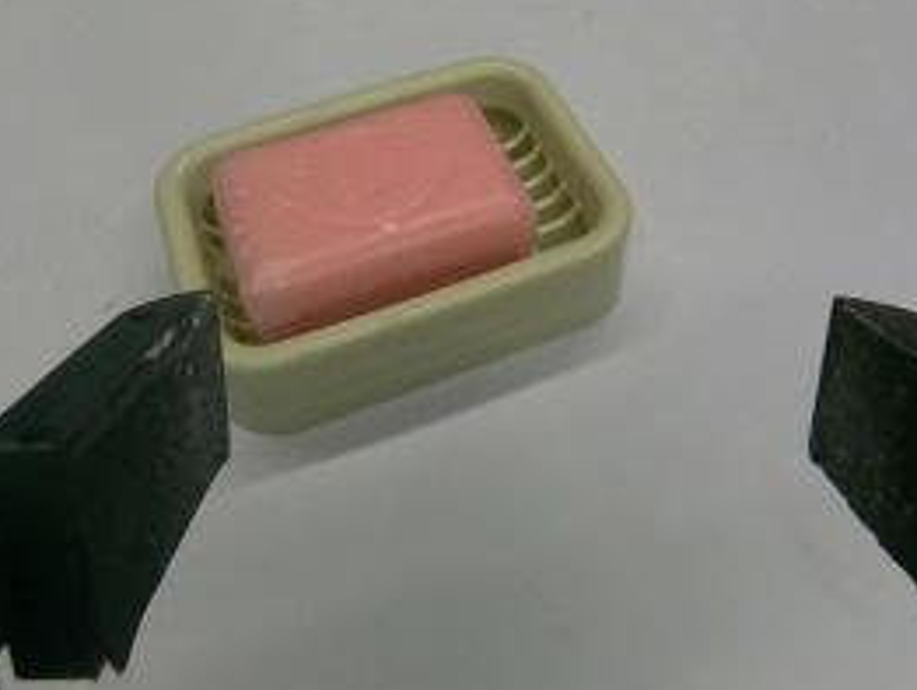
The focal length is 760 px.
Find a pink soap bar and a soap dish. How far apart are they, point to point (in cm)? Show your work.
Pink soap bar: at (376, 208), depth ~ 19.1 cm
Soap dish: at (313, 376), depth ~ 18.9 cm
Offset in the image plane ~ 4.5 cm
Depth offset = 19.1 - 18.9 = 0.2 cm
Total distance = sqrt(offset in the image plane**2 + depth offset**2) = sqrt(4.5**2 + 0.2**2) = 4.5 cm
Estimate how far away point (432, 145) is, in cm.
20.1
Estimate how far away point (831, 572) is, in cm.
18.1
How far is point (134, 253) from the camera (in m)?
0.24
